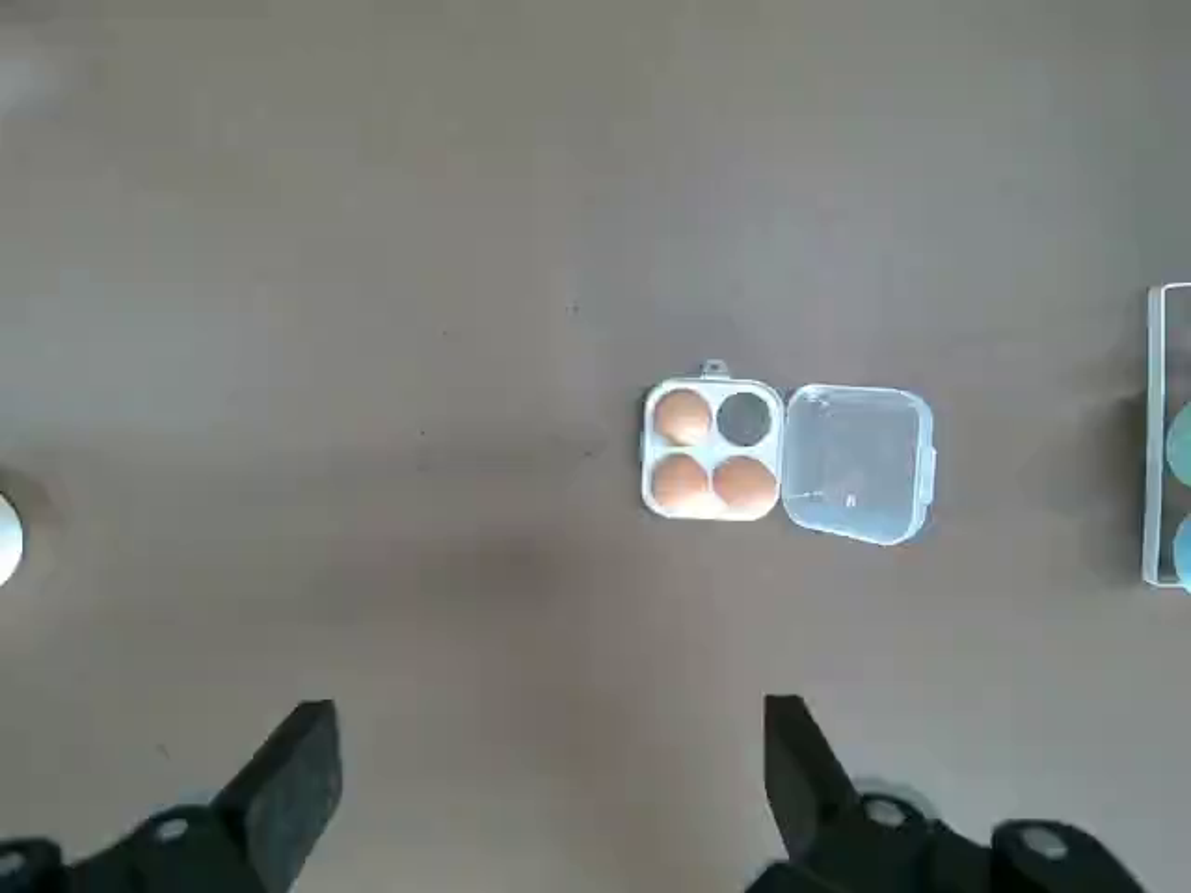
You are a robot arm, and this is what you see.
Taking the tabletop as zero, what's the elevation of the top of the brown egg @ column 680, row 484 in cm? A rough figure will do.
Around 4 centimetres.
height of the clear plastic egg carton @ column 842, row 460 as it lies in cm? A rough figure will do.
Around 11 centimetres.
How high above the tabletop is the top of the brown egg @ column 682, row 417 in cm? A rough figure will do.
Around 3 centimetres.
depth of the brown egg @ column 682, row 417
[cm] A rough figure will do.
Around 53 centimetres.
